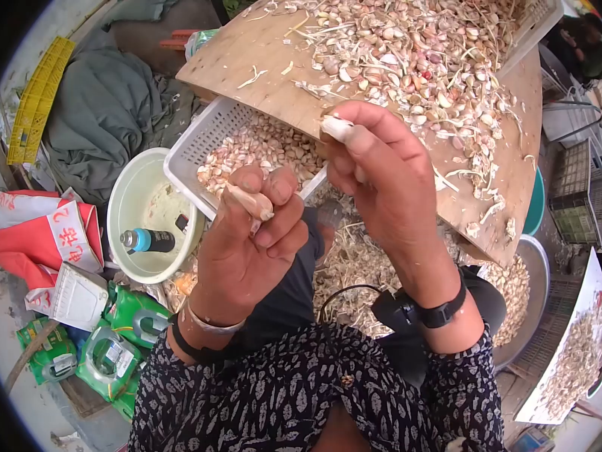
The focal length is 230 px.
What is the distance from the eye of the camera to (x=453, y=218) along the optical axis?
349 mm

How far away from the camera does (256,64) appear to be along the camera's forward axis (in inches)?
15.84

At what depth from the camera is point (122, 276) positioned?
2.225ft

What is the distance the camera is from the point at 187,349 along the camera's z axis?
227mm

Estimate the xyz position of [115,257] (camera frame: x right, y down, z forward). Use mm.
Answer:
(-727, 113, 678)

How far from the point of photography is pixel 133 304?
2.037ft

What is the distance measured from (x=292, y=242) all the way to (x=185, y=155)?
0.561 m

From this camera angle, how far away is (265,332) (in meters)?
0.375

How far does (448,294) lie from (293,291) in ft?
0.801

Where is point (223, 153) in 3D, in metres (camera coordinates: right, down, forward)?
(-0.246, -0.224, 0.671)

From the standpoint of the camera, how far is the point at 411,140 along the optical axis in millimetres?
138

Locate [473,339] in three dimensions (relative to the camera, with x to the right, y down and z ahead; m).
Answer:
(0.206, 0.139, 0.197)

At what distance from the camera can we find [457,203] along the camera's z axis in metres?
0.348

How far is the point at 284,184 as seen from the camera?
0.490 feet

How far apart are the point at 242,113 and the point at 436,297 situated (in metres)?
0.709
